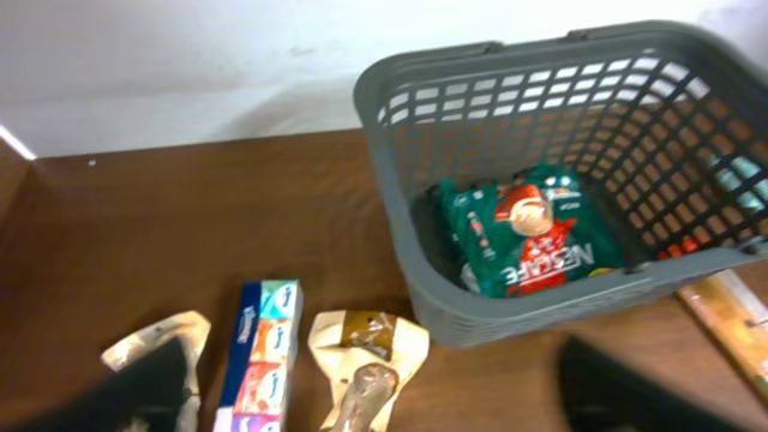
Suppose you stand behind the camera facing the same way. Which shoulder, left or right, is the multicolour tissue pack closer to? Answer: left
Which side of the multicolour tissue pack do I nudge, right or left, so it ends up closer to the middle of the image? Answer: left
